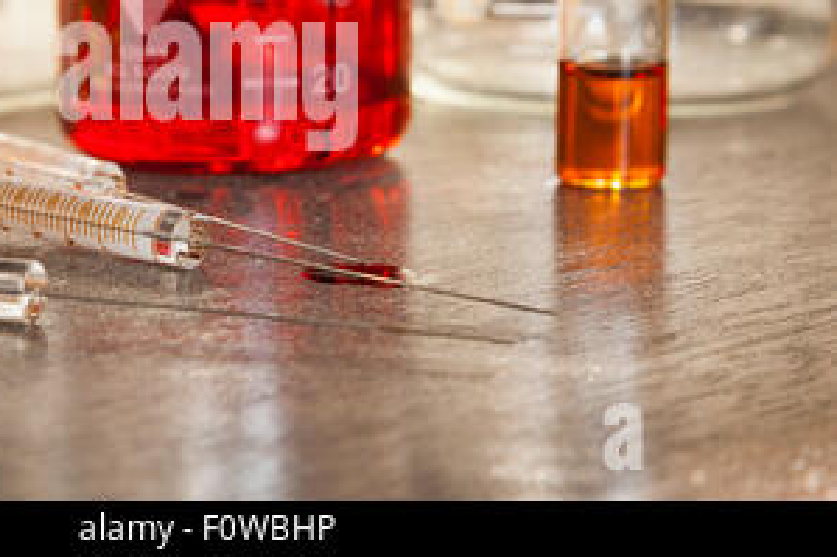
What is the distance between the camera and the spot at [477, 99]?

About 49.1 centimeters

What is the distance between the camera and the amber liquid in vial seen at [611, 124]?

About 42.6 centimeters

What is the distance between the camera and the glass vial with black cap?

About 44.1 centimeters

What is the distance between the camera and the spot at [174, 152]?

About 42.8 centimeters

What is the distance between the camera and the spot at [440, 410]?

About 33.6 centimeters

